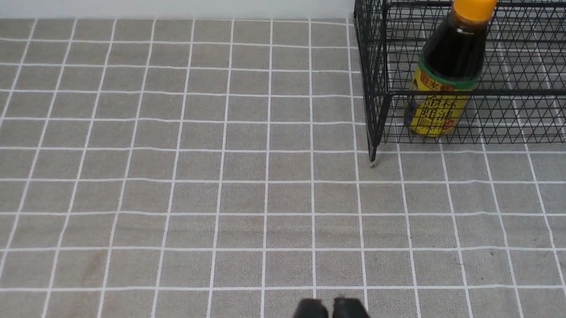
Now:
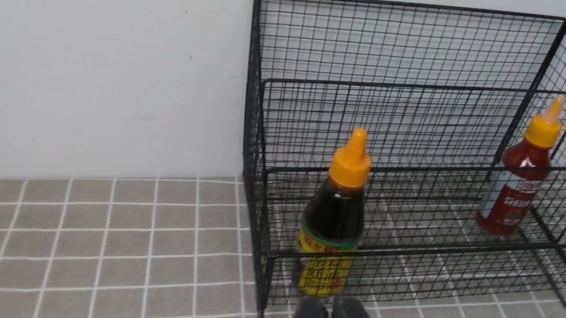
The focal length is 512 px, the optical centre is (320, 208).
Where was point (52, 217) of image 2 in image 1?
[181, 55]
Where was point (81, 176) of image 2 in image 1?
[202, 16]
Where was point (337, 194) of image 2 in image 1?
[459, 29]
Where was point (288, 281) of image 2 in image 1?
[401, 120]
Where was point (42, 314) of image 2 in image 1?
[183, 141]
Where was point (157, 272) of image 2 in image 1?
[277, 110]
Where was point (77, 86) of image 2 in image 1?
out of view
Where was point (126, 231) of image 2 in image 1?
[247, 71]
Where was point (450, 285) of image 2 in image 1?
[565, 130]
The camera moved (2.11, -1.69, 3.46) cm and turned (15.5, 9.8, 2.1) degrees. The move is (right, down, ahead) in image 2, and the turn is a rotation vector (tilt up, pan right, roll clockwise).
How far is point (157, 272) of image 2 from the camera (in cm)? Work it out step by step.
Same point in image 1: (277, 110)
Lens distortion: small
Corrected for the turn = (277, 110) rotated by (-15.5, -9.8, -2.1) degrees = (186, 253)
Parallax in x = 186 - 157 = 29 px
Pixels from centre = 186 - 320 = -134 px
Depth = (focal length · move right - pixels from centre · move ahead) / parallax = (512 · 2.11 - (-134) · 3.46) / 29 = (1080.32 - (-463.64)) / 29 = 1543.96 / 29 = 53.2 cm
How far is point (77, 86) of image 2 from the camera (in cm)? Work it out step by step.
Same point in image 1: out of view, so can't triangulate
Depth by eye ≈ 53.7 cm
